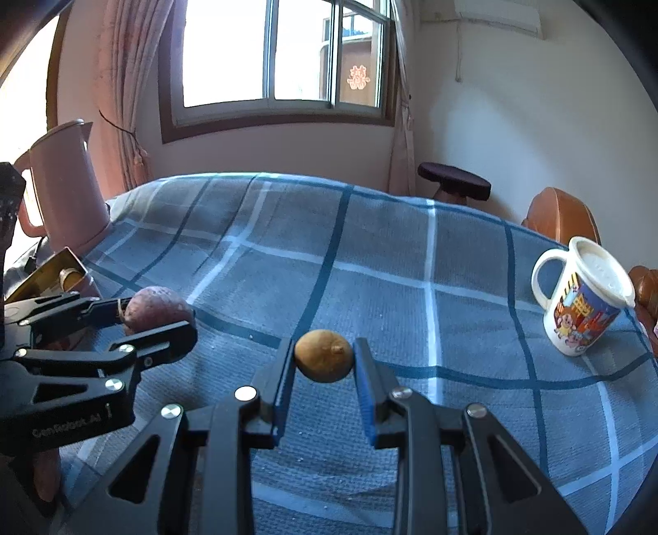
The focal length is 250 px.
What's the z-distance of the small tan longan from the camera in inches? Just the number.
4.1
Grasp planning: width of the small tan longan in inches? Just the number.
1.0
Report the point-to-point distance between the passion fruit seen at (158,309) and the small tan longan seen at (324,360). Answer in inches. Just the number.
3.9
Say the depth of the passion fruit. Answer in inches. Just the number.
4.8
